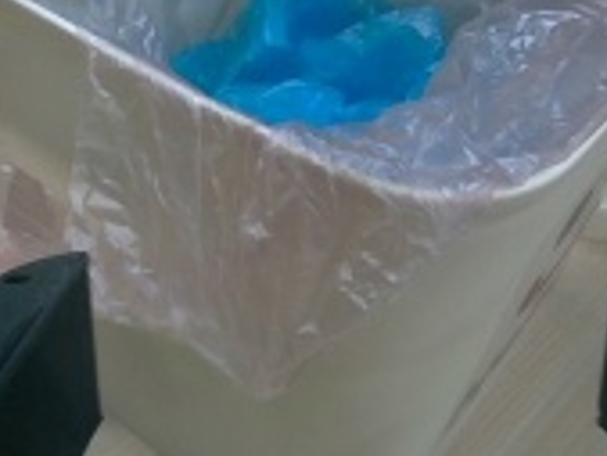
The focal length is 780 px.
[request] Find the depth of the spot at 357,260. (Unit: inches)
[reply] 4.6
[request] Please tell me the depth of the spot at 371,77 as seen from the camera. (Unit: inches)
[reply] 9.1
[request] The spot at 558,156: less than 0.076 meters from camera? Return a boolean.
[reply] false
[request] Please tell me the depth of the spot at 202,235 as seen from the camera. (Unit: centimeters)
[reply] 13.2
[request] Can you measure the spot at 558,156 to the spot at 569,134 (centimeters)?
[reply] 0.7
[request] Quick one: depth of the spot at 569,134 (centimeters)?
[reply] 11.8
